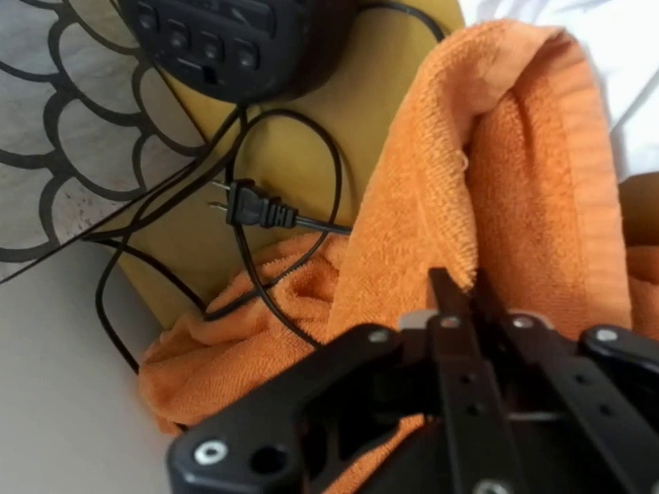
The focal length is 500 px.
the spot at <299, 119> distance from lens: 251 mm.
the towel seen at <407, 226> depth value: 178 mm.
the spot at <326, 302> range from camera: 278 mm.
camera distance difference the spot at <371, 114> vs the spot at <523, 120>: 52 mm.
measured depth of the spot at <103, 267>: 409 mm.
